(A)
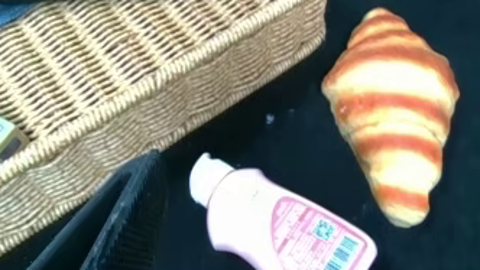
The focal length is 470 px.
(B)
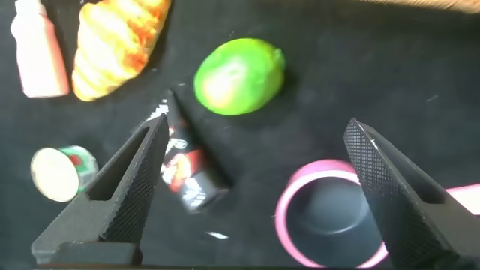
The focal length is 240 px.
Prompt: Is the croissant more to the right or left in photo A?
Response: Right

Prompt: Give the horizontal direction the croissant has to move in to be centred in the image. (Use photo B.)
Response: Right

